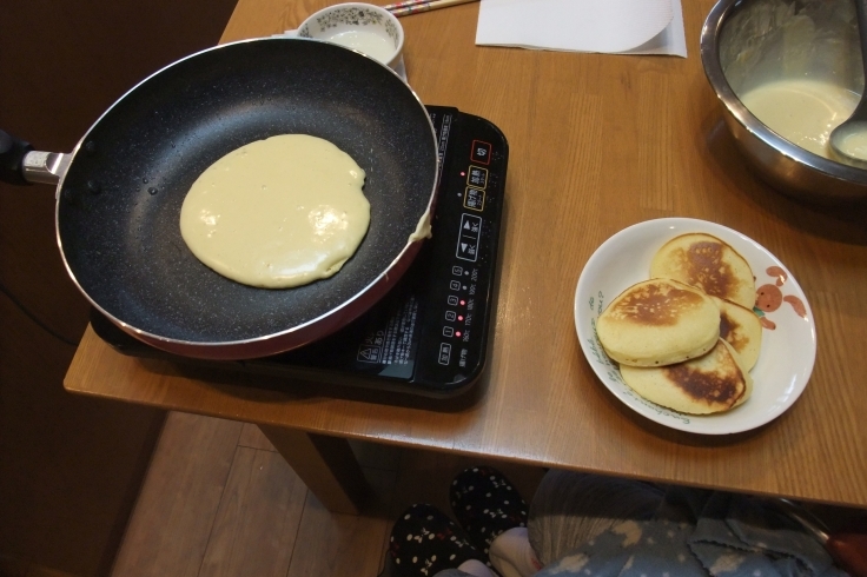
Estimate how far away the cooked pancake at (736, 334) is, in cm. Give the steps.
Edges: (712, 296), (758, 357)
Actual size ≈ 7.4 cm
Apparent size = √((758 − 712)² + (357 − 296)²) = 76 px
Focal length ≈ 580 px
Distance = focal length × actual size / apparent size = 580 × 7.4 / 76 = 56.5 cm
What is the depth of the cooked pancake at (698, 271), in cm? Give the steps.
Edges: (653, 257), (756, 290)
Actual size ≈ 10.9 cm
Apparent size = √((756 − 653)² + (290 − 257)²) = 108 px
Distance = focal length × actual size / apparent size = 580 × 10.9 / 108 = 58.5 cm
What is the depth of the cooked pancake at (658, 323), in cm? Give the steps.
Edges: (595, 323), (720, 323)
Actual size ≈ 11.4 cm
Apparent size = 720 − 595 = 125 px
Distance = focal length × actual size / apparent size = 580 × 11.4 / 125 = 52.9 cm
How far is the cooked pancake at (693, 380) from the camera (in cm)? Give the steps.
Edges: (628, 386), (738, 355)
Actual size ≈ 10.3 cm
Apparent size = √((738 − 628)² + (386 − 355)²) = 114 px
Distance = focal length × actual size / apparent size = 580 × 10.3 / 114 = 52.4 cm
